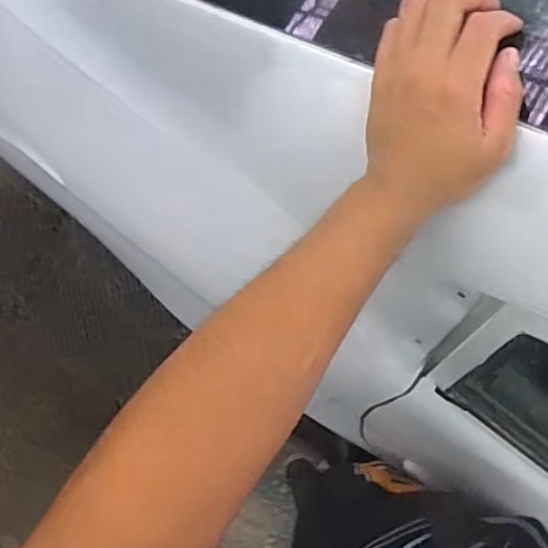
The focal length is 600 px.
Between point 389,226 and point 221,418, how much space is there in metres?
0.149

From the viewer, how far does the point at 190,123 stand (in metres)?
0.566

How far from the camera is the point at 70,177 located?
70.0 centimetres

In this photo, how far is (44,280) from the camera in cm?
173.0

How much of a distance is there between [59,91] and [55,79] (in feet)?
0.039

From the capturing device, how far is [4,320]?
1.729m

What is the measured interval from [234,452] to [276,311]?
74 mm

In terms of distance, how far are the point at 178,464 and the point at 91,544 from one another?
42 mm

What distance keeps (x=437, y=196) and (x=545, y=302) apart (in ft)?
0.416

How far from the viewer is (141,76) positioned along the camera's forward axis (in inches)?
22.09

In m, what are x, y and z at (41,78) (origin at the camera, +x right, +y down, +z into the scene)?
(-0.219, -0.195, 0.642)

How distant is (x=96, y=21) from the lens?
553 mm

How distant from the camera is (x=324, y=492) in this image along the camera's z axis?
67.4cm

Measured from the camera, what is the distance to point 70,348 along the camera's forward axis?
173.9 centimetres

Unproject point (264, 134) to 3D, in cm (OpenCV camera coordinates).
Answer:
(-0.3, -12.0, 52.0)

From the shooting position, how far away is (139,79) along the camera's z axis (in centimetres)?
56.5

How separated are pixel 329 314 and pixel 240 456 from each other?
0.282 feet

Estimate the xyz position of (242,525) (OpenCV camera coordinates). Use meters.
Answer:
(-0.038, 0.410, 1.030)
